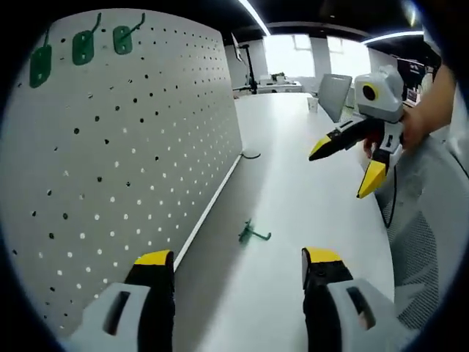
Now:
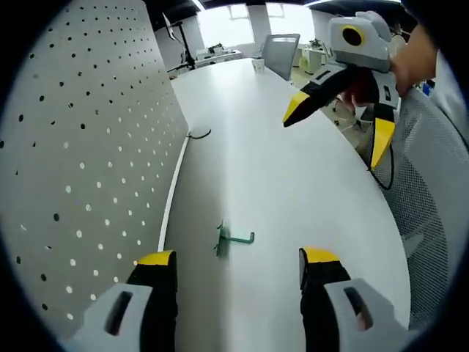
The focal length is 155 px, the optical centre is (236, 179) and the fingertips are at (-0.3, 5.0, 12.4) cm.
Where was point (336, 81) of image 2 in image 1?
[354, 129]
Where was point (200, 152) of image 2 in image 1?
[247, 169]
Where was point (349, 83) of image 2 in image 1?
[367, 133]
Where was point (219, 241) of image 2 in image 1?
[243, 231]
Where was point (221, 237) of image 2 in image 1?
[246, 229]
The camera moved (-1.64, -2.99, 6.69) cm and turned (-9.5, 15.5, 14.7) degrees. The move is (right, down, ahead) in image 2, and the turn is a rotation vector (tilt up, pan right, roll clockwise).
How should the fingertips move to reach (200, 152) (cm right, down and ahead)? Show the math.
Same point in image 1: (247, 169)
Lens distortion: small
Without the rotation = (247, 169) rotated by (9.5, -15.5, -14.7) degrees = (198, 145)
Disparity in y = 145 - 152 = -7 px, too small to triangulate
Depth ≈ 31.1 cm
Right of the camera ≈ -7.4 cm
Down from the camera ≈ -5.6 cm
From the fingertips = (right, down, depth) - fingertips = (-7.4, -5.6, 31.1) - (-0.3, 5.0, 12.4) = (-7.1, -10.6, 18.7) cm
If I closed now, would that point be between the fingertips? no
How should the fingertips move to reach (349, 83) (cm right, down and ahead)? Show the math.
Same point in image 1: (367, 133)
Lens distortion: large, but it mostly cancels out here
Without the rotation = (367, 133) rotated by (9.5, -15.5, -14.7) degrees = (298, 89)
Disparity in x = 298 - 349 = -51 px
Pixels from centre = 298 - 236 = 62 px
Depth = (focal length * move right - pixels from centre * move ahead) / disparity = (155 * (-1.64) - 62 * 6.69) / (-51) = (-254.2 - 414.78) / (-51) = -668.98 / (-51) = 13.1 cm
Right of the camera ≈ 14.5 cm
Down from the camera ≈ -12.3 cm
From the fingertips = (right, down, depth) - fingertips = (14.5, -12.3, 13.1) - (-0.3, 5.0, 12.4) = (14.8, -17.3, 0.7) cm
If I closed now, would that point be between the fingertips? no
